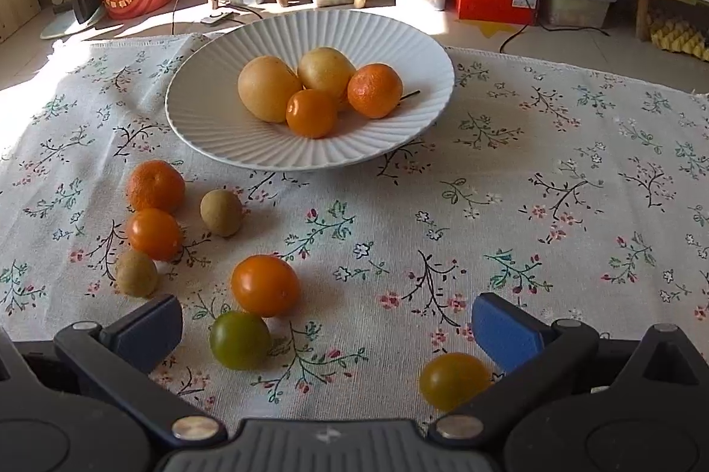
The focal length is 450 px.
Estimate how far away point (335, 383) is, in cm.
19.4
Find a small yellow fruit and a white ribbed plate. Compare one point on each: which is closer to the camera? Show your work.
Small yellow fruit: pixel (221, 209), depth ≈ 25.5 cm
White ribbed plate: pixel (208, 114), depth ≈ 30.7 cm
Comparison: 25.5 < 30.7
Closer: small yellow fruit
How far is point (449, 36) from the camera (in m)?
1.051
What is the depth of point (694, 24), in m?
1.011
